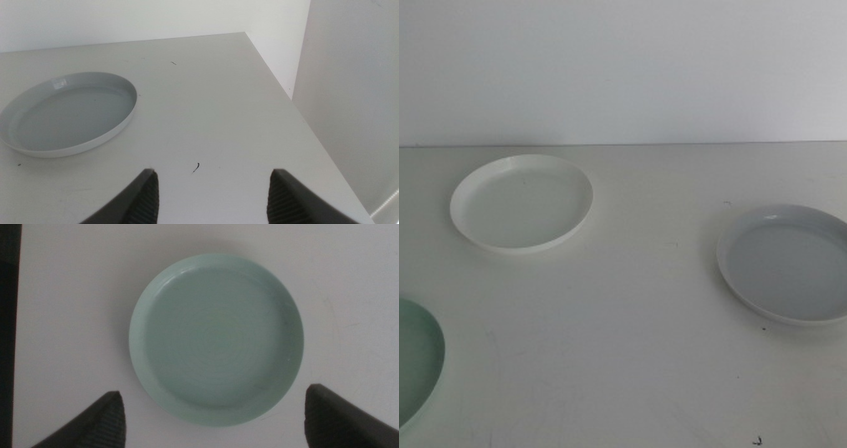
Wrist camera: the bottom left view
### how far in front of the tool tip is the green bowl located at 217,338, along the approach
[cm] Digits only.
21.2

